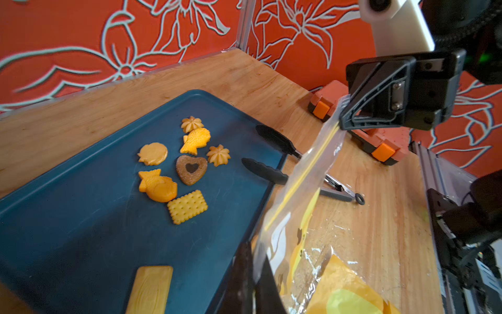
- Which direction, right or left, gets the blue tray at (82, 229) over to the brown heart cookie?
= right
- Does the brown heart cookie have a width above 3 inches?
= No.
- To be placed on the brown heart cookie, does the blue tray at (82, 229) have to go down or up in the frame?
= up
